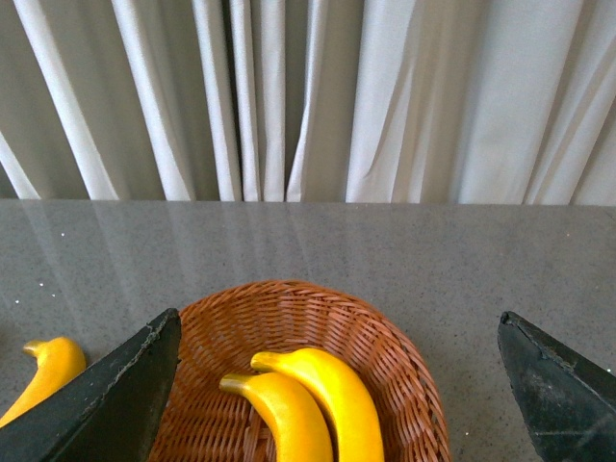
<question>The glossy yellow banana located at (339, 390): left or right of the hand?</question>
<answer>Right</answer>
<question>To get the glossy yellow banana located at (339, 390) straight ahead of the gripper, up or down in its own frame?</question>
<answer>Down</answer>
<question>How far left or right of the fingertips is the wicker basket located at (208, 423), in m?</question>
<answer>Left 0.088 m</answer>
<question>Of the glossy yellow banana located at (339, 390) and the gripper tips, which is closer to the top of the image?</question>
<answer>The gripper tips</answer>
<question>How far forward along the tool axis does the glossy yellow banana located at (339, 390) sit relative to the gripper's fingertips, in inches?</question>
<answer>4.4 in</answer>
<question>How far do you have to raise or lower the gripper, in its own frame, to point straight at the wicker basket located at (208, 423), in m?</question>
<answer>Down 0.213 m</answer>
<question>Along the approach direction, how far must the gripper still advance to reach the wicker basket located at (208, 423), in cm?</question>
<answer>11.2 cm</answer>
